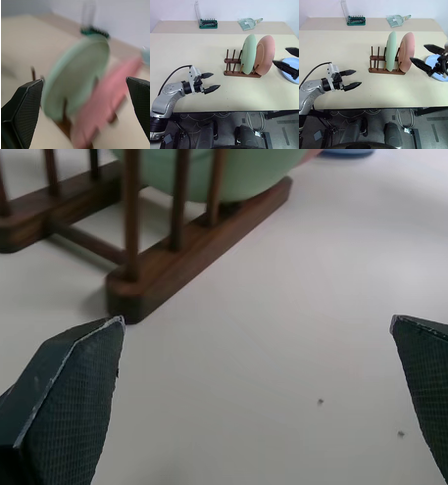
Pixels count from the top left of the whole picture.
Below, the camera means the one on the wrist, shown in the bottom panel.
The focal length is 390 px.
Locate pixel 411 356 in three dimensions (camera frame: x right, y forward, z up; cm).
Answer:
(4.6, 9.5, -1.0)

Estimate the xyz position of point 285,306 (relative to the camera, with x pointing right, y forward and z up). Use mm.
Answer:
(36, 232, 6)

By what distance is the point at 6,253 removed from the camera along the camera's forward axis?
22.8 centimetres

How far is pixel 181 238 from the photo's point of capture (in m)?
0.222

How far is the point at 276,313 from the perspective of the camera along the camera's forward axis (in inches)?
8.90

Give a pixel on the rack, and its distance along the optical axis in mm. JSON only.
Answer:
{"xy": [156, 249], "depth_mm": 223}

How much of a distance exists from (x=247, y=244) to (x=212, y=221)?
4.0cm

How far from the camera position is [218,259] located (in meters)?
0.258

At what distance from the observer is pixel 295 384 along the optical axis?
0.188 metres

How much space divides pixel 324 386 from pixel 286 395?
0.021 metres

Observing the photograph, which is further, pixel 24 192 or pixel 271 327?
pixel 24 192

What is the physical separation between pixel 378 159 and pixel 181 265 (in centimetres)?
36.8

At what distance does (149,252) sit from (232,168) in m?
0.072

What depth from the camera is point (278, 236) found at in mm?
292

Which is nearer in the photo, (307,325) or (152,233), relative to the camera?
(307,325)

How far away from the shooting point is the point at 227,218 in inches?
10.29

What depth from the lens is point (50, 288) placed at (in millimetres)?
212
